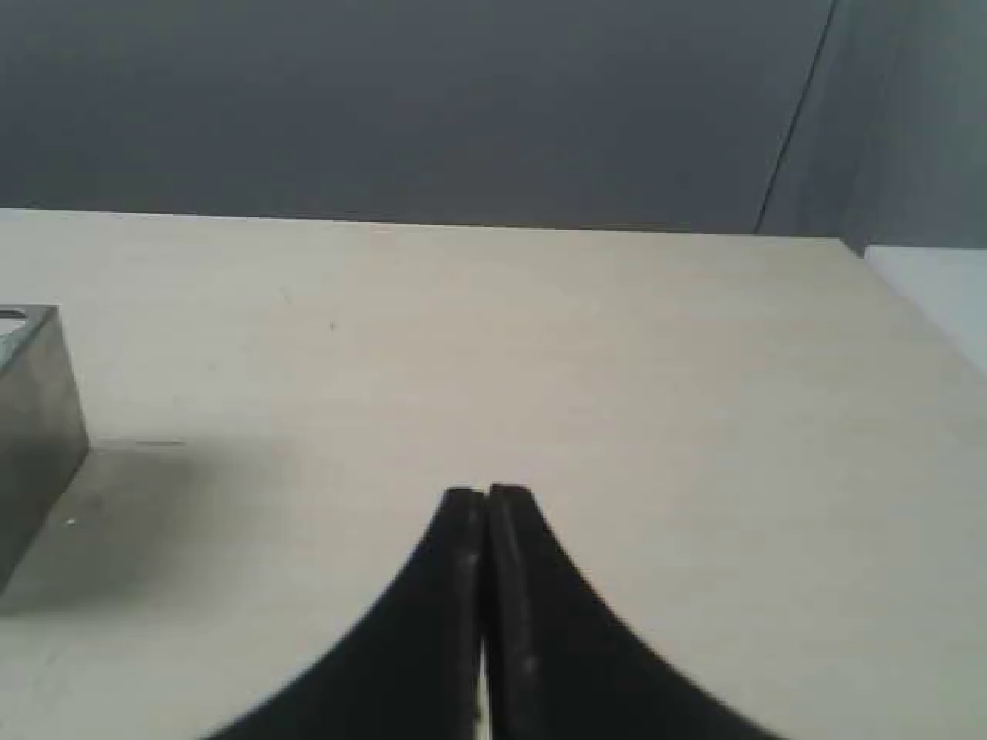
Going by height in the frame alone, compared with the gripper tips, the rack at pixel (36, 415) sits higher.
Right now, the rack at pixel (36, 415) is 12 inches from the gripper tips.
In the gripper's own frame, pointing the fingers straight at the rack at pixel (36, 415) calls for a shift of 8 inches left and 3 inches down.
